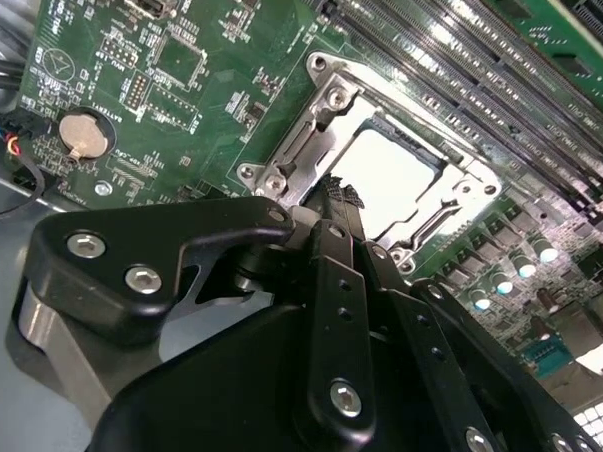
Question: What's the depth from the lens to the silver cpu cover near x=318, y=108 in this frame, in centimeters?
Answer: I'd say 15.6 cm.

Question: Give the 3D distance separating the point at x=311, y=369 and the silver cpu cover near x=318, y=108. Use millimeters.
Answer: approx 115 mm

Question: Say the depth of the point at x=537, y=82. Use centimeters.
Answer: The point at x=537, y=82 sits about 14.8 cm away.

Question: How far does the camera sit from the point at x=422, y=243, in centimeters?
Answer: It's about 18.9 cm away.

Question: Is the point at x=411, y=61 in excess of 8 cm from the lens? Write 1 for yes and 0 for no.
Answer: 1

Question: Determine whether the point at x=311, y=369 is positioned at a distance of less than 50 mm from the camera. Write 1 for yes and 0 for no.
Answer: 0

